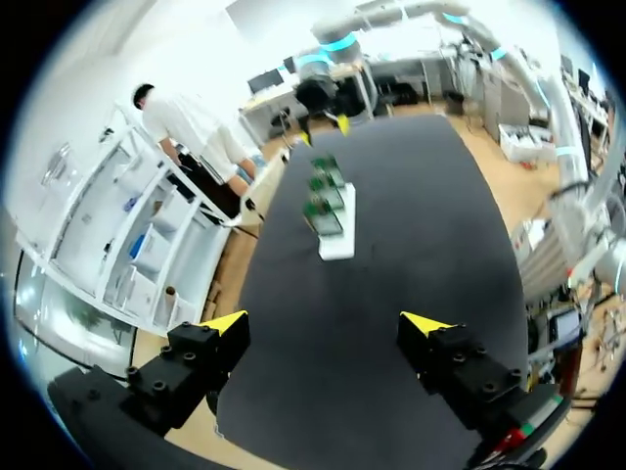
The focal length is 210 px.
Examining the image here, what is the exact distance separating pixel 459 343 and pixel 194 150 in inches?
67.48

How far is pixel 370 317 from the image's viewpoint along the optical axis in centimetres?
37.2

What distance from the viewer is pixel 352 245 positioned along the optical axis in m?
0.476

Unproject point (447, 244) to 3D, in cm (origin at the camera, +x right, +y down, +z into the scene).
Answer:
(26.9, 1.0, 38.7)

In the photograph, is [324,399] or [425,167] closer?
[324,399]

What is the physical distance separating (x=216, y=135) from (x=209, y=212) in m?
0.728

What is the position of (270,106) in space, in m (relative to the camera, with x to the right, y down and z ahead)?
(-0.860, -2.192, 2.798)

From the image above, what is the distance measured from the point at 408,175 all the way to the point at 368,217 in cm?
18.5

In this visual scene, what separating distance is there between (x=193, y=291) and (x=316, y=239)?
1.505 m

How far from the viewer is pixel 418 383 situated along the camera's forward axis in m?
0.266

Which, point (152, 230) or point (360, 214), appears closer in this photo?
point (360, 214)

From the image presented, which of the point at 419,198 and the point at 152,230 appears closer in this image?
the point at 419,198

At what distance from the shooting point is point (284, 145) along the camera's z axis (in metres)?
2.706

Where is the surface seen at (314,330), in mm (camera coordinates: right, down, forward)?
(-17, 188, 397)

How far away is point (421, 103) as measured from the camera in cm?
213.9

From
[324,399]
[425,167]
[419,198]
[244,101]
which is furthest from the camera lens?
[244,101]

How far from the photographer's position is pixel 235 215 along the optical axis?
189.5 cm

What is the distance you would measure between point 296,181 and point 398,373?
25.57 inches

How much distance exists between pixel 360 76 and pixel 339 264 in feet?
7.594

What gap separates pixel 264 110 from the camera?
9.327 ft

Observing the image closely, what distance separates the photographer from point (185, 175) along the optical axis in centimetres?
133.4

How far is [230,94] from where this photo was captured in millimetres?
2202

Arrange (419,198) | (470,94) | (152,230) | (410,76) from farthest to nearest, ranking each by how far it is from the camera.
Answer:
(410,76)
(470,94)
(152,230)
(419,198)
